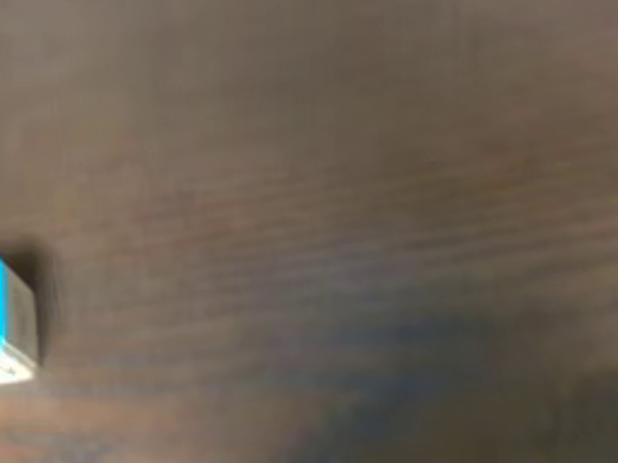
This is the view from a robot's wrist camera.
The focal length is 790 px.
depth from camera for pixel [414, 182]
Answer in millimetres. 258 mm
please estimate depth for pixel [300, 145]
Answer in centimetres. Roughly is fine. 26 cm
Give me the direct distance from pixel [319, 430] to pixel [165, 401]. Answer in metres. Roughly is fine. 0.05 m
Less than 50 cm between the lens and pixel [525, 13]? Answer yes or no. yes
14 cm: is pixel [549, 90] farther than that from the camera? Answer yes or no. yes
